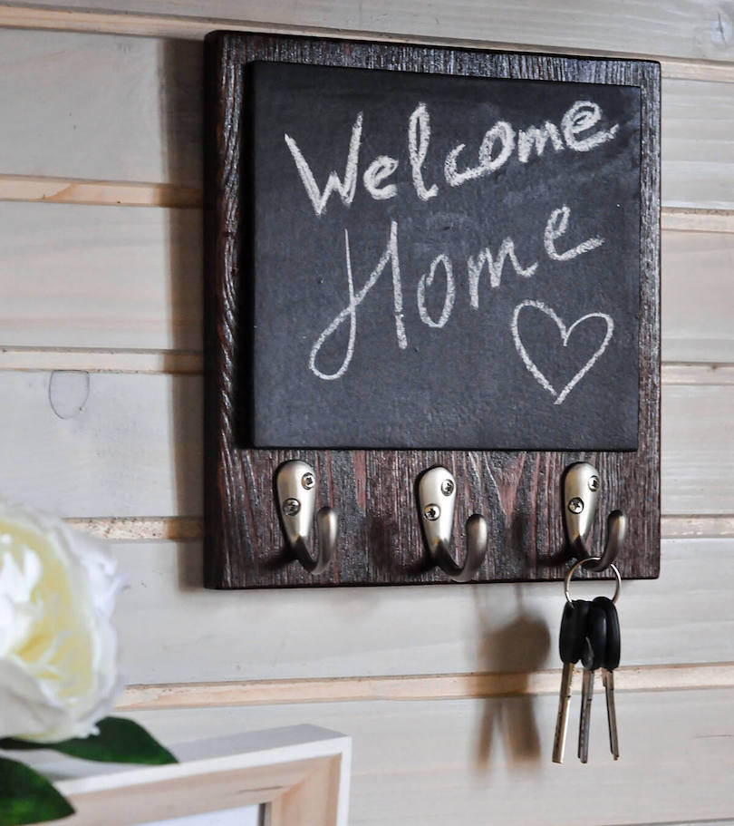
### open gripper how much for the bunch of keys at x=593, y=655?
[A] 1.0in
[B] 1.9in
A

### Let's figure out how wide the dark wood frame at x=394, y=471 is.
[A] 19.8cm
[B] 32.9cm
A

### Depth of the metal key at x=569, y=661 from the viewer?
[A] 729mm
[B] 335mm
A

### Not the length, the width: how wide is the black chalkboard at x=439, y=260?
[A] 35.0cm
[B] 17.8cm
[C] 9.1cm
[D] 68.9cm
B

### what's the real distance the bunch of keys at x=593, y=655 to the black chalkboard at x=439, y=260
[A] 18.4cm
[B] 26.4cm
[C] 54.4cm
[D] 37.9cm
A

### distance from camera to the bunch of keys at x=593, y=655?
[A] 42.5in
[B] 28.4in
B

